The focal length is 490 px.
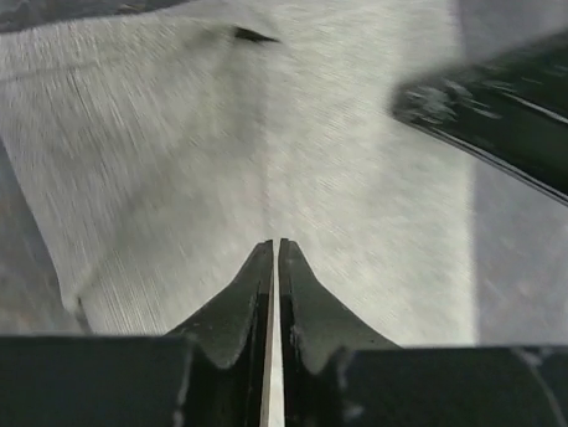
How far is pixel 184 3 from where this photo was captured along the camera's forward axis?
0.154 meters

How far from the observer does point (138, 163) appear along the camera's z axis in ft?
0.512

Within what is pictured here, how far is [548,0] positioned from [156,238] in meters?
0.241

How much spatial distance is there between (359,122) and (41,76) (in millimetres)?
115

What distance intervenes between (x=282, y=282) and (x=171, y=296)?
7.6 cm

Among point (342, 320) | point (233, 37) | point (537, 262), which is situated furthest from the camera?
point (537, 262)

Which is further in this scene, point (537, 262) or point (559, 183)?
point (537, 262)

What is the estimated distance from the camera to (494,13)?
0.773 ft

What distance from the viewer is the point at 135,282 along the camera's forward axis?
16.9 cm

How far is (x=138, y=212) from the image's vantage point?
0.529 feet

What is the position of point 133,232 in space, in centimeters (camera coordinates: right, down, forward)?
(-5.0, 0.6, 16.3)

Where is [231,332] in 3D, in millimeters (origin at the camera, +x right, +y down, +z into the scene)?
(-9, 20, 83)

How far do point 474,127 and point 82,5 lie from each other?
0.452 ft

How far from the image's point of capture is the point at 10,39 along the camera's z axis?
130 mm

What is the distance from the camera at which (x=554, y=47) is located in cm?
15.8

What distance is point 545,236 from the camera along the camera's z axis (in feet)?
1.030

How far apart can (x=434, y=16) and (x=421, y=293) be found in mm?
128

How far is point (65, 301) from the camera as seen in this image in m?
0.159

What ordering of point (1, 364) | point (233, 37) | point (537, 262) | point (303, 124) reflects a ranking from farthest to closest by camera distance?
1. point (537, 262)
2. point (303, 124)
3. point (233, 37)
4. point (1, 364)

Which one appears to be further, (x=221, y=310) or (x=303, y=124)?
(x=303, y=124)

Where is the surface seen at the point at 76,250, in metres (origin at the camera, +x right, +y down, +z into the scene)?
(-0.067, 0.012, 0.155)

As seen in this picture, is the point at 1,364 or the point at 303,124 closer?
the point at 1,364
